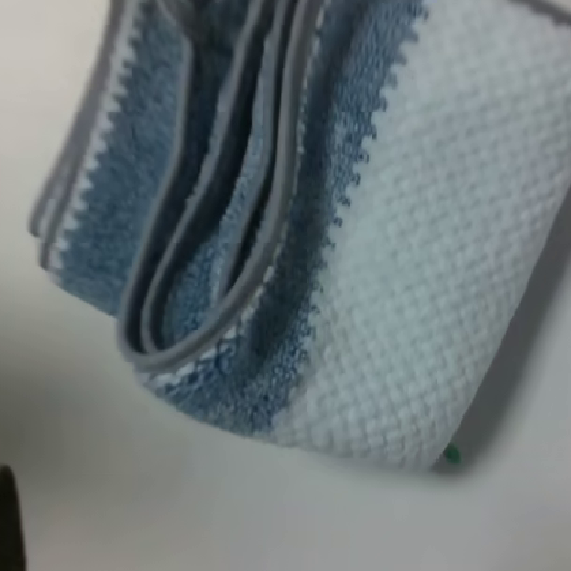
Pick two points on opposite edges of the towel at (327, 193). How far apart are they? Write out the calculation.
Real span ≈ 17.7 cm
Edges: (80, 109), (533, 264)
Span in pixels = √((533 − 80)² + (264 − 109)²) = 479 px
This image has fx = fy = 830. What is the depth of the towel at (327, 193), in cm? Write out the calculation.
Distance from the camera = focal length × real span ÷ span in pixels = 830 × 17.7 ÷ 479 = 30.7 cm
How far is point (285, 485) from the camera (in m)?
0.372
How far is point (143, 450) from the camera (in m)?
0.373
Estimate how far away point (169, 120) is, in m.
0.287
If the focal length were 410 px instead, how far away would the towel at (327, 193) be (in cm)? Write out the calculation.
Distance from the camera = focal length × real span ÷ span in pixels = 410 × 17.7 ÷ 479 = 15.2 cm
